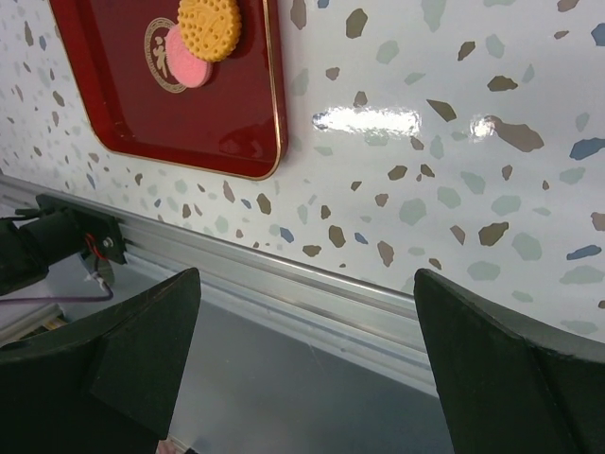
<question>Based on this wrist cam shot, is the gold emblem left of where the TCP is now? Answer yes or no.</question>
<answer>yes</answer>
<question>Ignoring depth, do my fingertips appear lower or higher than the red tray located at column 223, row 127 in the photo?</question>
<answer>lower</answer>
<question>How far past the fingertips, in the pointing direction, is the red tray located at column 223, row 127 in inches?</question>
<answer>6.9 in</answer>
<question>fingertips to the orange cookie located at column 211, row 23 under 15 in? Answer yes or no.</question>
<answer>yes</answer>
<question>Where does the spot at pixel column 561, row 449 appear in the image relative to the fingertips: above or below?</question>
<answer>below</answer>
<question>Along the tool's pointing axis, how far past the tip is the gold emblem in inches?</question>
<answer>9.0 in</answer>
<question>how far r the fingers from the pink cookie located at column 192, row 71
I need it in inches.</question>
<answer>8.3 in</answer>
